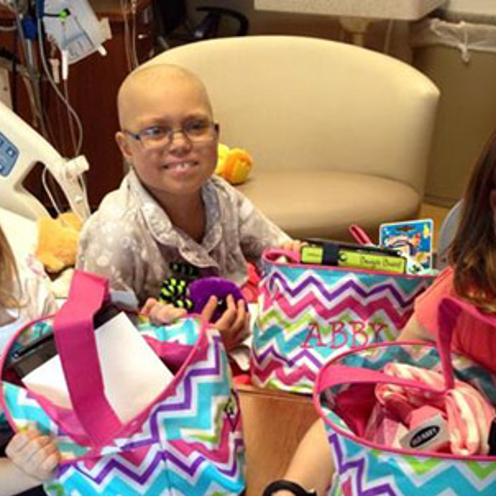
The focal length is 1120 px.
### Does the tan armchair appear deeper in the image than the teal and pink chevron bag located at (142, 445)? (yes/no)
yes

### At what distance from the camera does the pink fabric item located at (449, 403) appear, in m? Round it.
~1.0 m

### What's the distance from my viewpoint to the eyeglasses, in m? Round it.
~1.6 m

